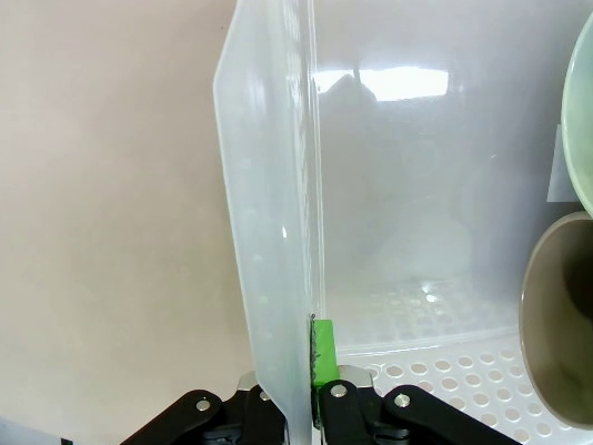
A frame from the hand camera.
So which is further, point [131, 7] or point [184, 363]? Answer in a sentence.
The more distant is point [184, 363].

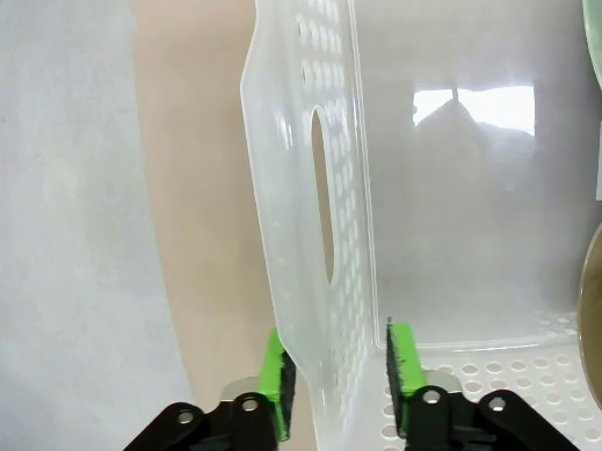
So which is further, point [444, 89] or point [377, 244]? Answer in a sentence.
The more distant is point [377, 244].

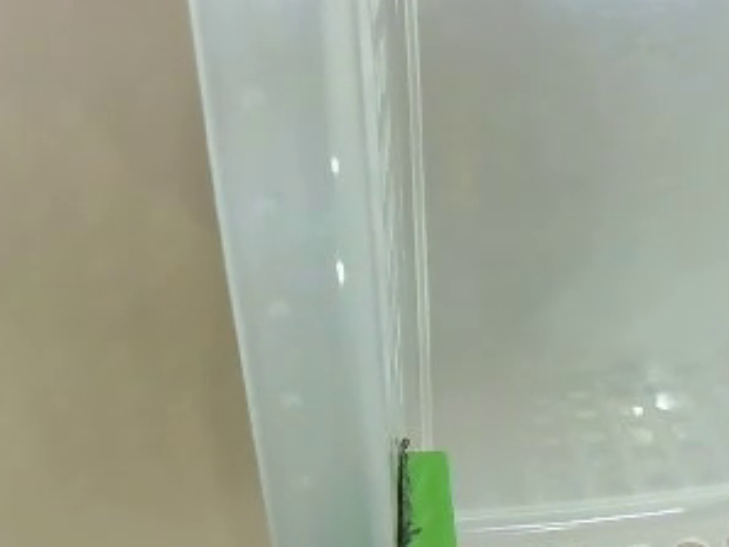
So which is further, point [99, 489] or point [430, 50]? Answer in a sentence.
The more distant is point [99, 489].

